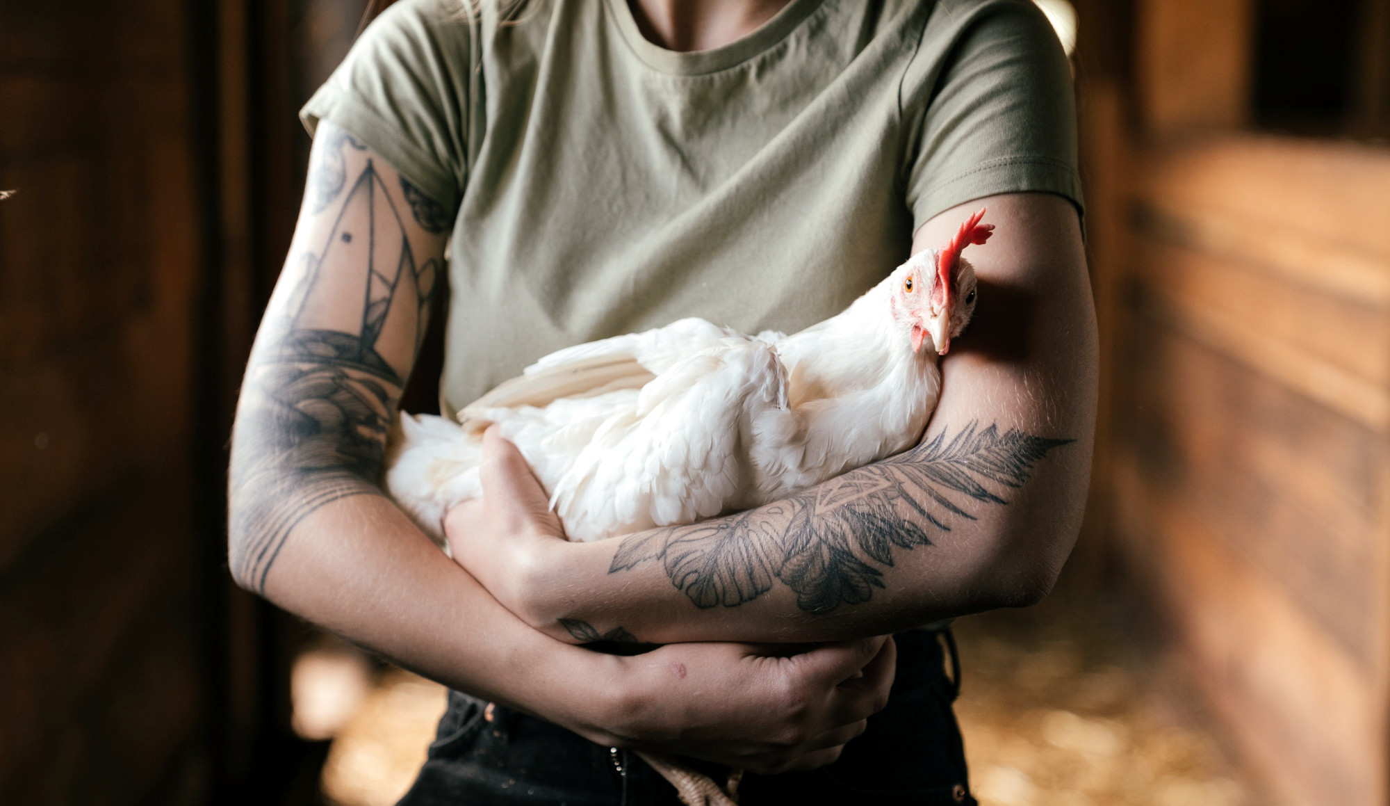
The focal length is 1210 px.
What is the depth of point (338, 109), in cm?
60.0
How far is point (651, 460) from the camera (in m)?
0.559
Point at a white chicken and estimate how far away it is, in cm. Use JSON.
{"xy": [702, 410], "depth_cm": 55.7}
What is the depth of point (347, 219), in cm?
59.6
